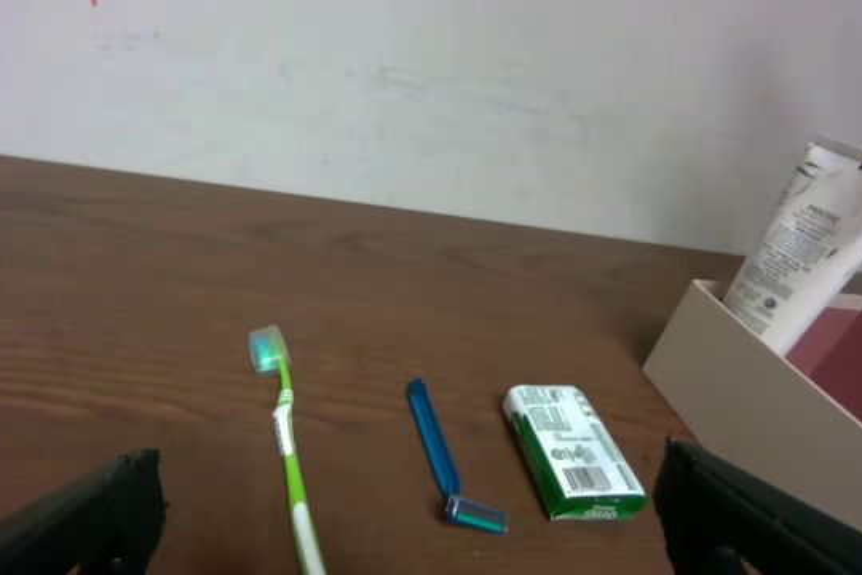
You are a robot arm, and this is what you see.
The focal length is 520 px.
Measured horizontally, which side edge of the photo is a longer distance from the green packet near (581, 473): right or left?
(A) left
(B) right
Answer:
(A)
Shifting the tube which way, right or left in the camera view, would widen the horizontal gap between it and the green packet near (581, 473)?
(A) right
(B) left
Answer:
(A)
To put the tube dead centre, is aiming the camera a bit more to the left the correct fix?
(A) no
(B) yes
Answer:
(A)
